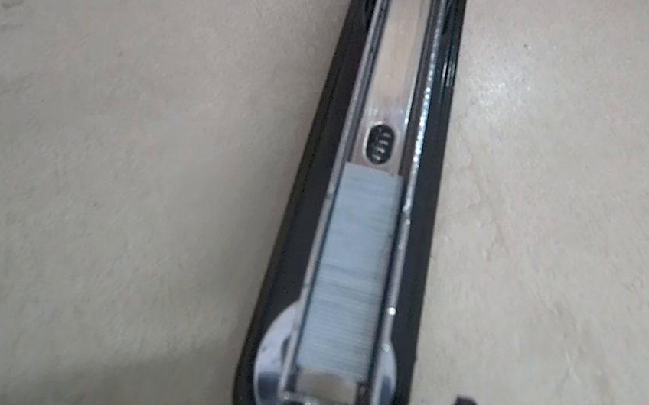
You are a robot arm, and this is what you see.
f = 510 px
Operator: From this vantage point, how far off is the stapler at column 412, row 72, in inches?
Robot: Roughly 4.8 in from the viewpoint.
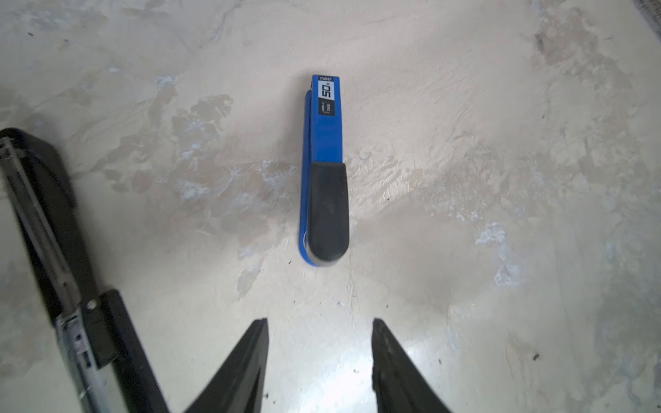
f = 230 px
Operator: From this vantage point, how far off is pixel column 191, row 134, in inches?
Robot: Roughly 8.4 in from the viewpoint.
